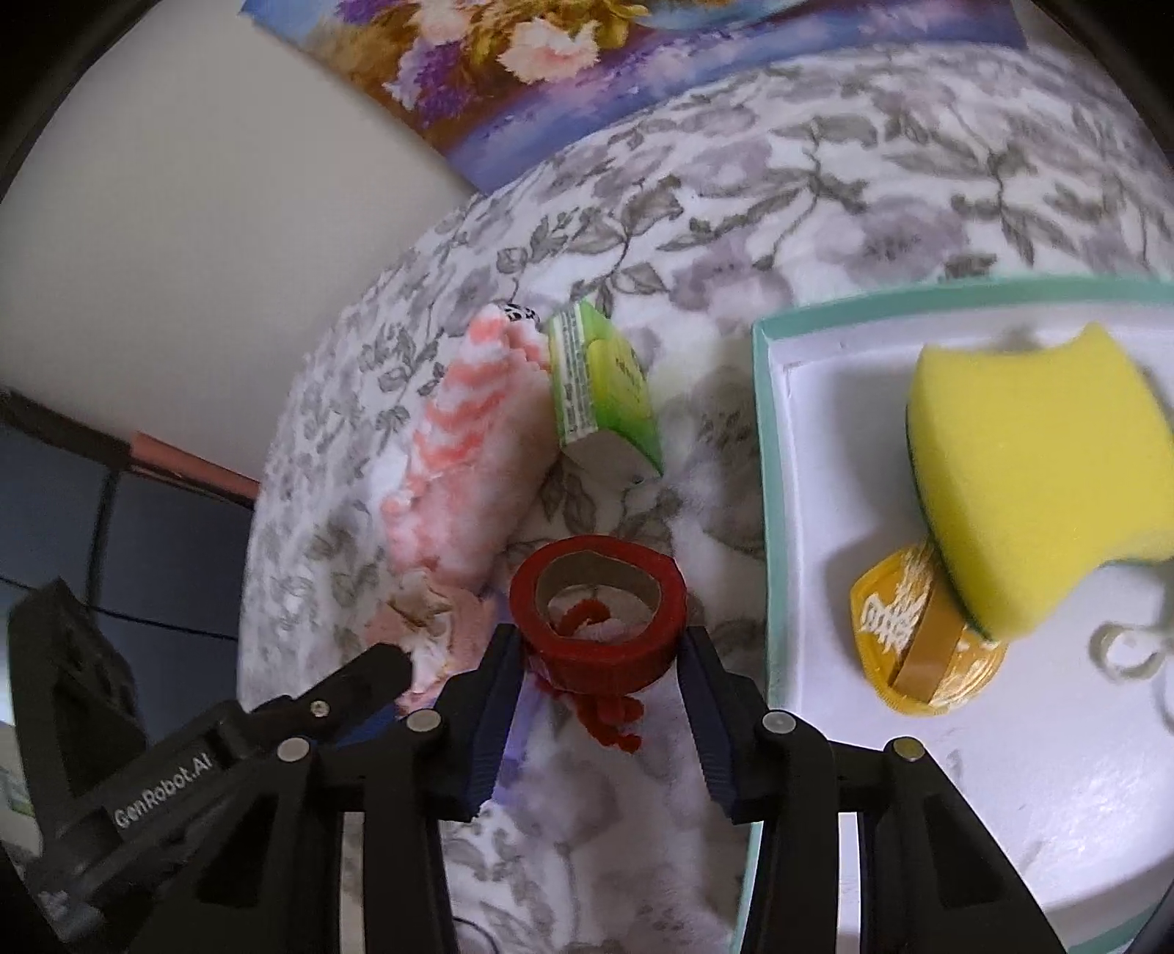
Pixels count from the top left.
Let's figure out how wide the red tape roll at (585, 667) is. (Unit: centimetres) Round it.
around 5 centimetres
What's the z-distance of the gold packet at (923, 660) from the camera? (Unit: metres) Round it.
around 0.09 metres
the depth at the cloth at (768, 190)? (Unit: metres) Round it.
around 0.18 metres
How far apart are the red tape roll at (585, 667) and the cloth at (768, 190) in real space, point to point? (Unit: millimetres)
around 238 millimetres
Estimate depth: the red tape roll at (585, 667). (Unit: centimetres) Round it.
around 11 centimetres
